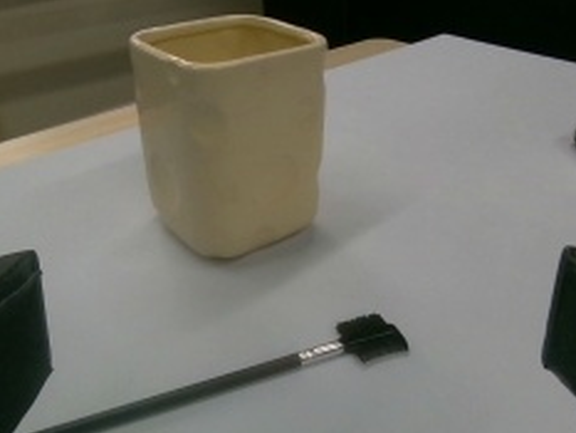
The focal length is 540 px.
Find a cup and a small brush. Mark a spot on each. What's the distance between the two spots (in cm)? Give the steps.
Cup: at (228, 85), depth ≈ 23.3 cm
Small brush: at (372, 340), depth ≈ 23.9 cm
Difference in the image plane ≈ 12.9 cm
Depth difference = 23.9 − 23.3 = 0.6 cm
Straight-line distance = √(difference in the image plane² + depth difference²) = √(12.9² + 0.6²) = 12.9 cm
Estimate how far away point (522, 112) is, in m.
0.45
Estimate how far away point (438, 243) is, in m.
0.30
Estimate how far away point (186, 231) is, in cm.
28.8
